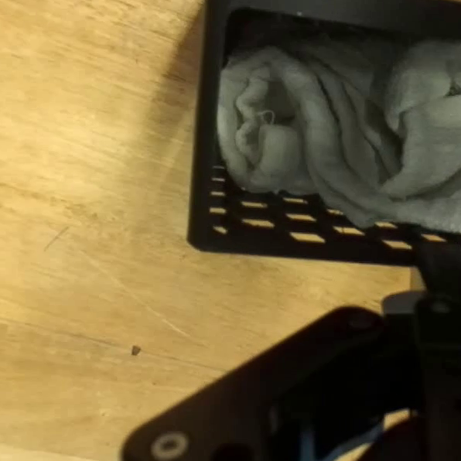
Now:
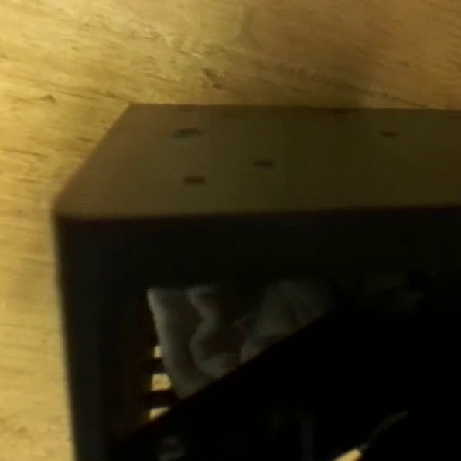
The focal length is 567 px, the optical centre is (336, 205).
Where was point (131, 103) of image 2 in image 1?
out of view
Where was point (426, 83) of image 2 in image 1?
out of view
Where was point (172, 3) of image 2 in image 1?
out of view
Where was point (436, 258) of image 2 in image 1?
on the gripper
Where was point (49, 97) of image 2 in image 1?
out of view
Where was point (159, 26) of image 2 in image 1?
out of view
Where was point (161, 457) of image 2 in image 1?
on the gripper
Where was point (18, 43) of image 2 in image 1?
out of view
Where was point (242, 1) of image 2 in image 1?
out of view
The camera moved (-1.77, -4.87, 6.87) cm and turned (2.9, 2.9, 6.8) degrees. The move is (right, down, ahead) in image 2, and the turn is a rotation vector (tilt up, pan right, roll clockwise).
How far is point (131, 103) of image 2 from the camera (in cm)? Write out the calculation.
In image 1: out of view, so can't triangulate
Depth by eye ≈ 19.2 cm
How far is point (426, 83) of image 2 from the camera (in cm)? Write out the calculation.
In image 1: out of view, so can't triangulate
Depth by eye ≈ 21.7 cm
